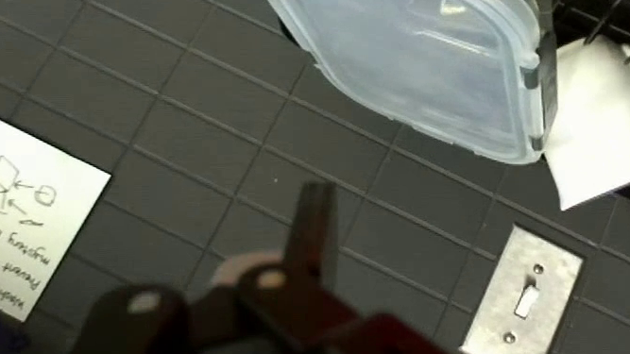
Between the tilted white mug at pixel (608, 118) and the metal light switch plate at pixel (524, 302), the object deeper in the scene is the metal light switch plate.
For the spot at (595, 126) versus the spot at (318, 264), the deeper object is the spot at (595, 126).
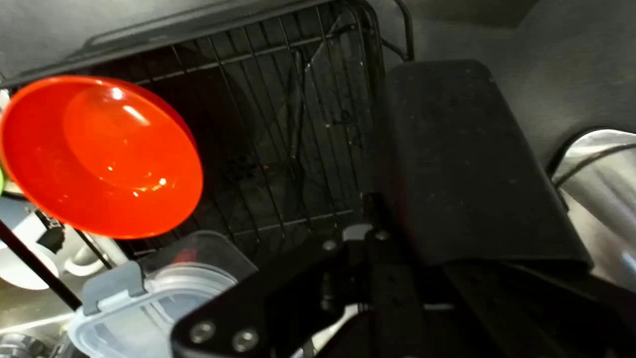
Between the orange-red bowl at pixel (103, 154) and the spot at (584, 106), the object deeper in the scene is the spot at (584, 106).
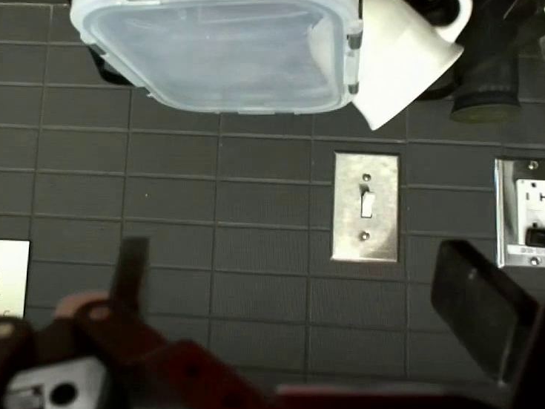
Between the tilted white mug at pixel (400, 50) and the lidded plastic box at pixel (216, 43), the object deeper in the scene is the tilted white mug.
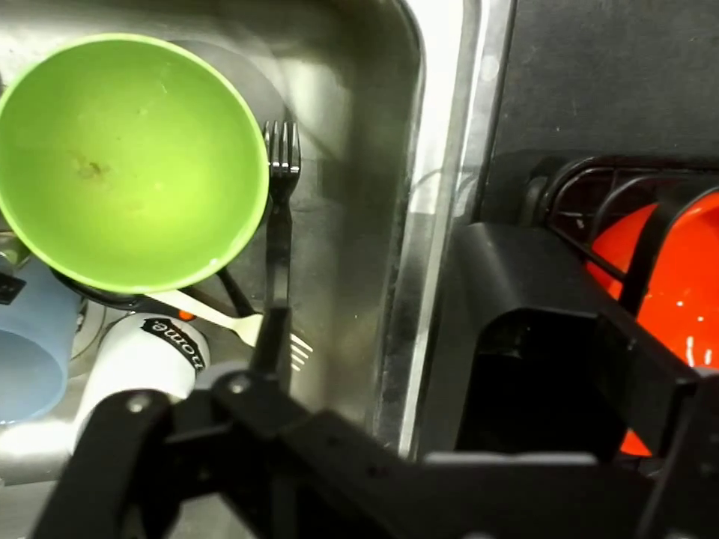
Between the spot at (66, 433) and the black caddy at pixel (520, 269), the object deeper in the scene is the spot at (66, 433).
